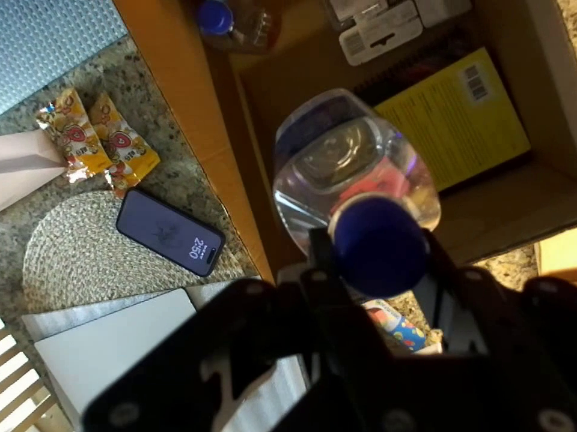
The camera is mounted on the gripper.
The picture puts the held bottle near (321, 144) at a depth of 19.9 cm.
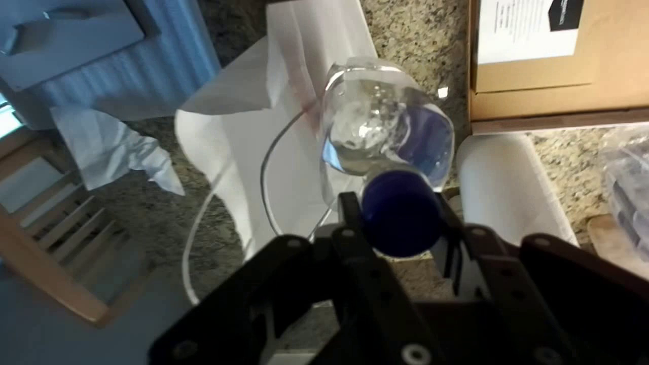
The picture puts the blue cap near (401, 213) at a depth of 13.9 cm.
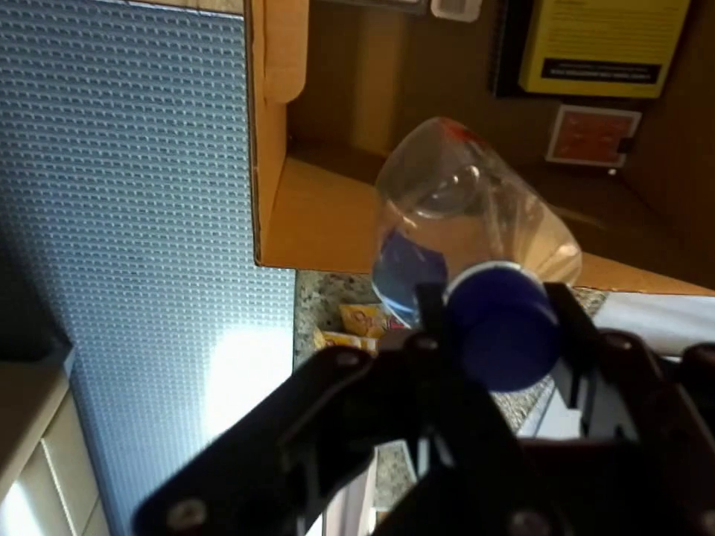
The picture puts the red card pack near (592, 135) at a depth of 58.8 cm.
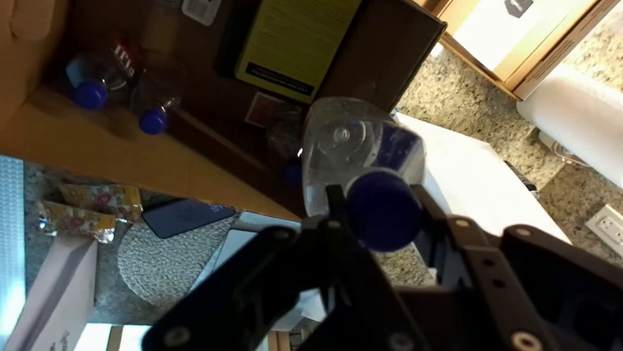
The picture puts the held bottle near (340, 141) at a depth of 19.4 cm.
